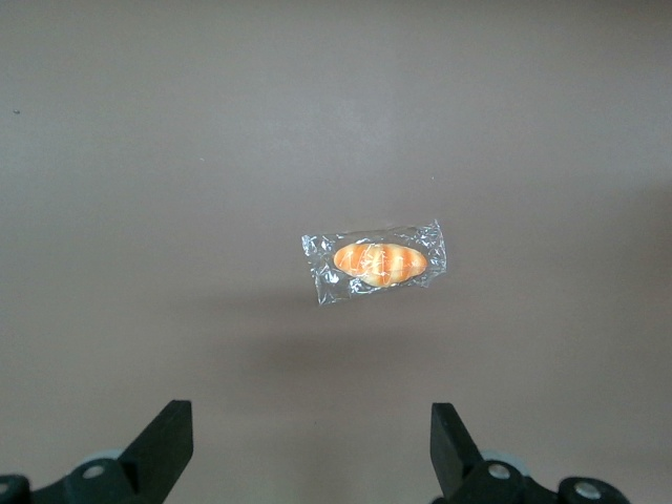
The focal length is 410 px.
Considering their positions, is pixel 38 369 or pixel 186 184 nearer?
pixel 186 184

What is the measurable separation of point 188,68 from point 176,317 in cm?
35.8

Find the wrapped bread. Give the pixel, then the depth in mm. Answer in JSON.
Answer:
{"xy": [380, 261], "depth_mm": 593}

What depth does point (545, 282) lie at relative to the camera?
0.61 m

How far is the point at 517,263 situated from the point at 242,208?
41.6 centimetres

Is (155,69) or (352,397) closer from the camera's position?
(155,69)

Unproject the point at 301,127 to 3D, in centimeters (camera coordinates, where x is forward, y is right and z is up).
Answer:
(57.4, -5.2, 18.4)

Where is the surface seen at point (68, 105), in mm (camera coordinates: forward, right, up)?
(564, -377, 212)

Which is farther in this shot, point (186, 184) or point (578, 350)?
point (578, 350)

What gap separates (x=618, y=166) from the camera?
1.935 feet

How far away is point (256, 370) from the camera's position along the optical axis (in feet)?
2.05

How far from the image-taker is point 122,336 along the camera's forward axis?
0.62m

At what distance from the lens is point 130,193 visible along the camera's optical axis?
58.5 centimetres

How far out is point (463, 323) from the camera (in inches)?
24.45

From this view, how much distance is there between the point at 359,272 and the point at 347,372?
15.9cm

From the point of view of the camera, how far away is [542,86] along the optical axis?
0.57m

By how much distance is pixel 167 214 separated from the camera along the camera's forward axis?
0.59 metres

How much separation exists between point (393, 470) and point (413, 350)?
0.675ft
